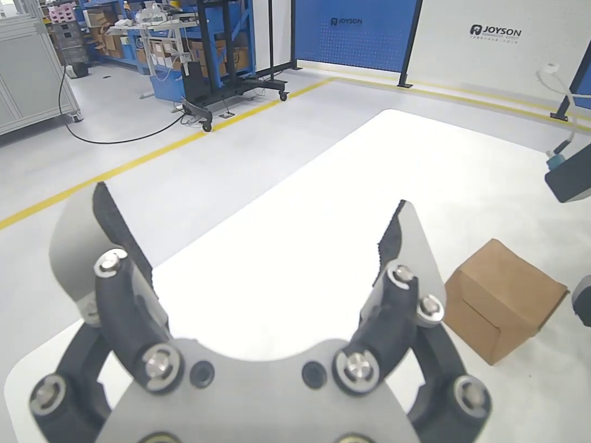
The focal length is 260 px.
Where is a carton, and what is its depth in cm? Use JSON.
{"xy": [502, 298], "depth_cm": 23.5}
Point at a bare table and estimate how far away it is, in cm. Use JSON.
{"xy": [420, 158], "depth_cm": 57.8}
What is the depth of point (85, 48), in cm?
433.8
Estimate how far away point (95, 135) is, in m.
2.169
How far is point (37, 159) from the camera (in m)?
1.877
